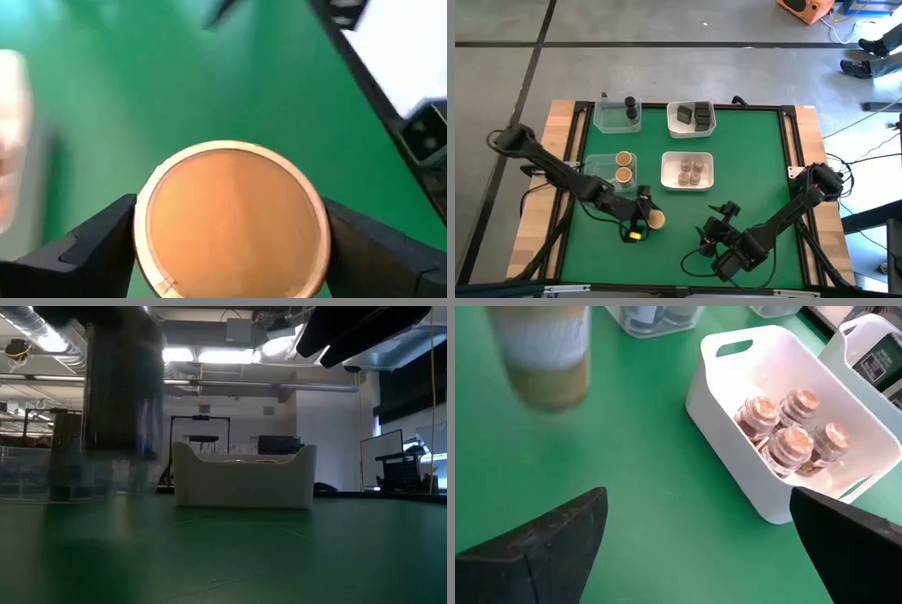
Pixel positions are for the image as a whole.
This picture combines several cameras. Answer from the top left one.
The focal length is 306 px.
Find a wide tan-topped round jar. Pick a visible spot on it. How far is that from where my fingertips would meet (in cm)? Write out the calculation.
Where the fingertips would meet: at (216, 210), depth ≈ 11.0 cm
Wide tan-topped round jar: at (232, 230), depth ≈ 8.8 cm
Ahead = object depth - fingertip depth = 8.8 - 11.0 = -2.2 cm
Right of the fingertips ≈ 0.3 cm
Down from the fingertips ≈ 0.2 cm
Distance = √(ahead² + right² + down²) = √((-2.2)² + 0.3² + 0.2²) = 2.2 cm
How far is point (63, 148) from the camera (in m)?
0.299
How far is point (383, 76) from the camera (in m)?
0.373
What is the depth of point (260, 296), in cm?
7.9
